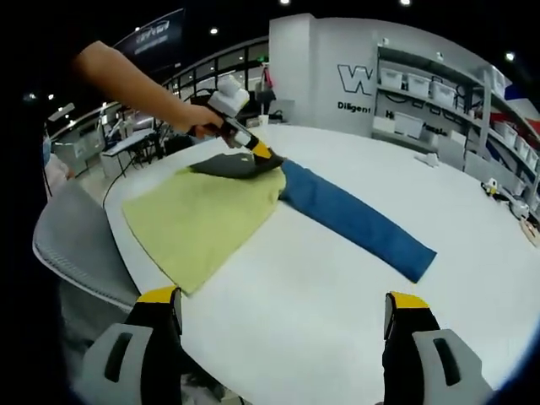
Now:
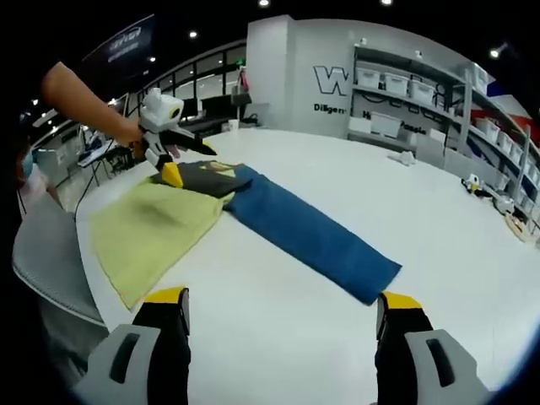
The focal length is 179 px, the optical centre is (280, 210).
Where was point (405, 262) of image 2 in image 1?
[438, 251]
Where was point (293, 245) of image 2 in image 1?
[348, 232]
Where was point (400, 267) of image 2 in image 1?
[435, 254]
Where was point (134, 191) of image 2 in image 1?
[172, 179]
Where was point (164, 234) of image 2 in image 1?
[218, 221]
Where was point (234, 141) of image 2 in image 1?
[266, 135]
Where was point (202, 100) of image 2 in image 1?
hidden
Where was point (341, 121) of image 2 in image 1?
[365, 120]
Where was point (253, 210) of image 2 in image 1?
[306, 200]
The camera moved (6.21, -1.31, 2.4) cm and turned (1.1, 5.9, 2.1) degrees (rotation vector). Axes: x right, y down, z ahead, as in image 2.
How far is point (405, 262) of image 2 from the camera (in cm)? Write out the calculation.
Match in image 1: (438, 251)
Lens distortion: too large to triangulate
Depth ≈ 21.4 cm
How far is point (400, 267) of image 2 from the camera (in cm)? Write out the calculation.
Match in image 1: (435, 254)
Lens distortion: too large to triangulate
Depth ≈ 20.4 cm
